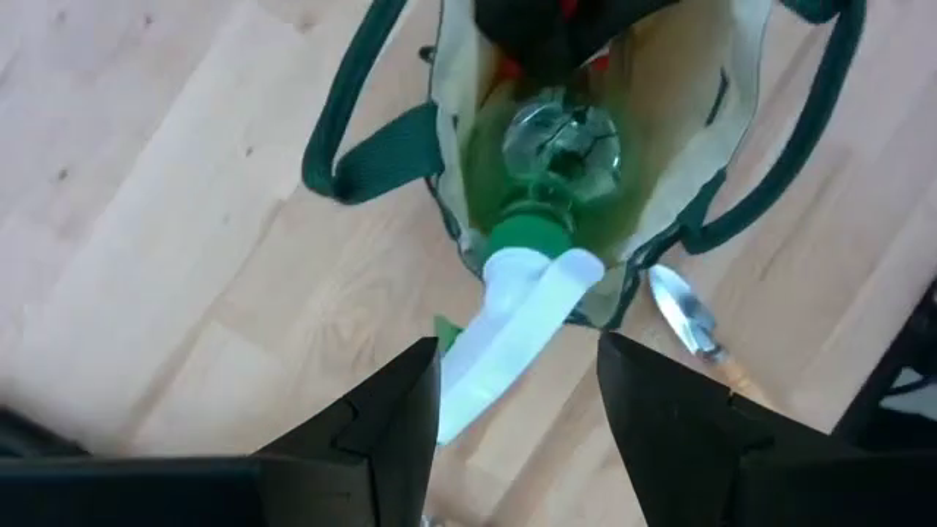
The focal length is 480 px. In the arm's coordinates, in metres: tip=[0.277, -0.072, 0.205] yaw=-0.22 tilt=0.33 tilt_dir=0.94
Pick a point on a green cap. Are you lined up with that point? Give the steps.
Green cap: pixel (532, 232)
Spot straight below the gripper: (495, 330)
Error right in the image ≈ 0.017 m
Error up in the image ≈ 0.029 m
Image right, in the arm's axes = (cos(yaw), sin(yaw)) = (cos(-0.22), sin(-0.22)) = (0.976, -0.218)
Image up, in the arm's axes = (-sin(yaw), cos(yaw)) = (0.218, 0.976)
Move = error right × image right + error up × image up = 0.017 × (0.976, -0.218) + 0.029 × (0.218, 0.976) = (0.023, 0.025) m
Target = tip + move = (0.277, -0.072) + (0.023, 0.025) = (0.300, -0.047) m
Distance to move = √(0.023² + 0.025²) = 0.034 m
Lined up (within 0.02 m)? 0.034 ≥ 0.02, so no
